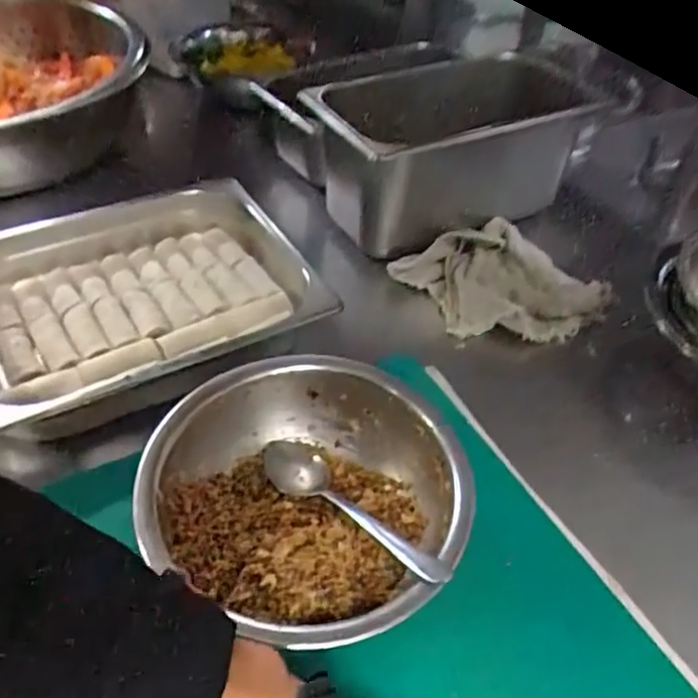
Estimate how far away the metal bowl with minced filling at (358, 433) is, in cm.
44.5
